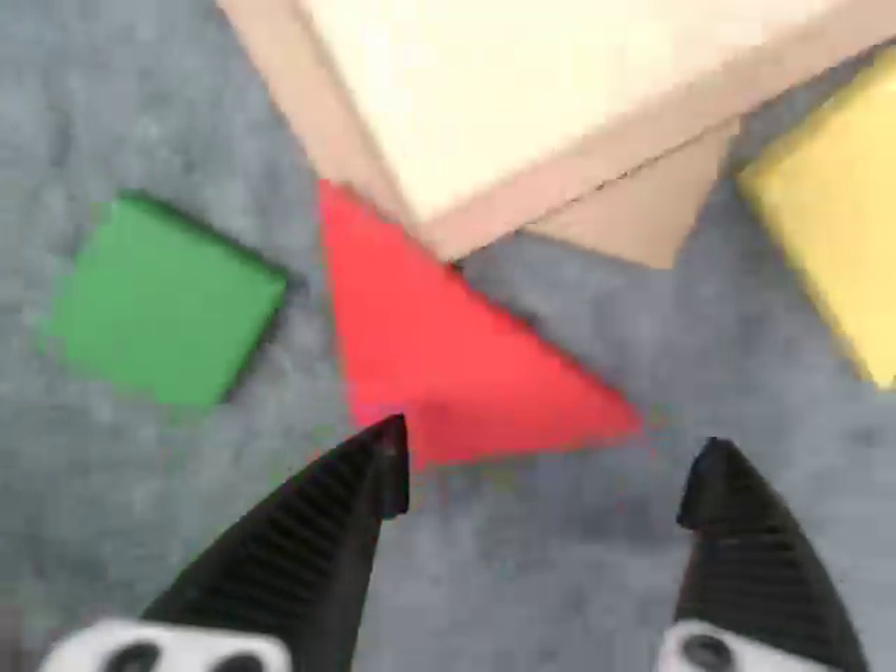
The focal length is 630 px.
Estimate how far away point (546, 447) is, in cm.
14.5
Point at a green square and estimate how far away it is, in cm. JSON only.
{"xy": [163, 308], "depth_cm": 12.2}
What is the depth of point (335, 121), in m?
0.114
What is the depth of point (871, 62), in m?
0.133
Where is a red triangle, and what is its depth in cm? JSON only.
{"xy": [480, 391], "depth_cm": 13.7}
